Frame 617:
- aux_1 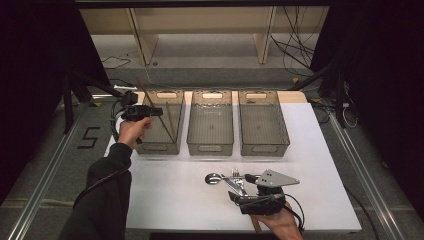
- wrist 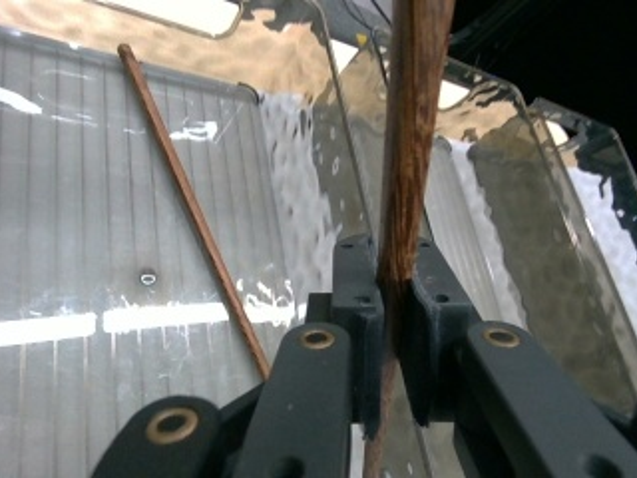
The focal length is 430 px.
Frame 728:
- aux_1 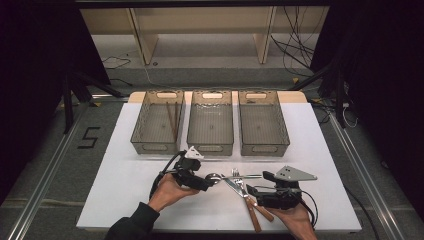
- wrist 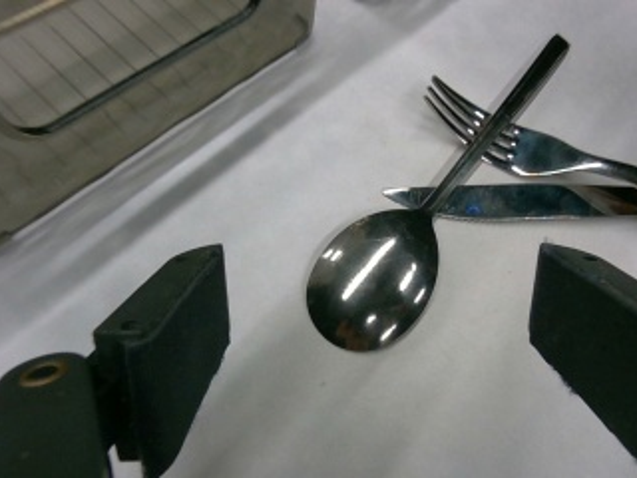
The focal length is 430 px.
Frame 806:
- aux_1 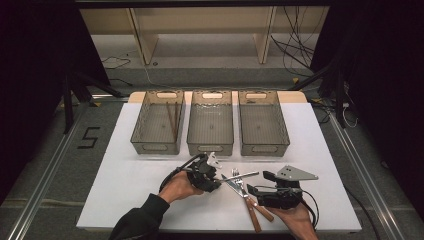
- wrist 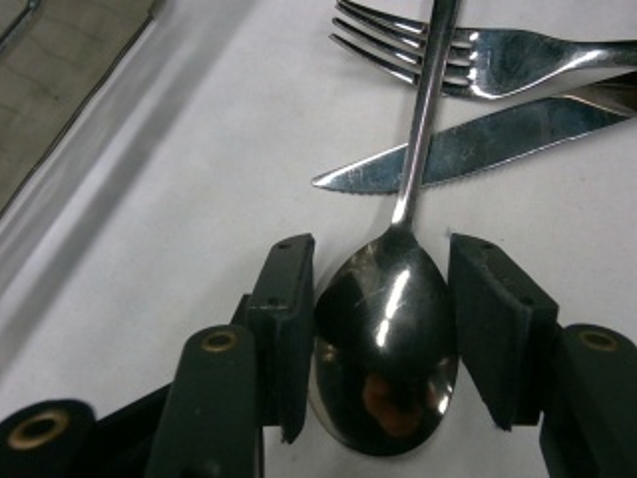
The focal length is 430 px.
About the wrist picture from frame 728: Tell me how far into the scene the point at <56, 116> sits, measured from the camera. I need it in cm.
About 12 centimetres from the camera.
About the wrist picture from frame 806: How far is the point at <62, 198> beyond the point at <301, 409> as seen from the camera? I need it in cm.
That's about 4 centimetres.
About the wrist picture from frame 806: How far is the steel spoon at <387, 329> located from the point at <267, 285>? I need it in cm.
roughly 3 centimetres
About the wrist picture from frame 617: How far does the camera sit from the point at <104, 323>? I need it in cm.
Its depth is about 19 centimetres.
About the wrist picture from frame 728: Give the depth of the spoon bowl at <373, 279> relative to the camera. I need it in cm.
The depth is 14 centimetres.
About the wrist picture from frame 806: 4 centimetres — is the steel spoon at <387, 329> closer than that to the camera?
No.
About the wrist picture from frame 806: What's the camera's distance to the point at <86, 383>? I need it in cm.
11 centimetres.
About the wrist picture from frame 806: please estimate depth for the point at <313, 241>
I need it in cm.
Close to 10 centimetres.
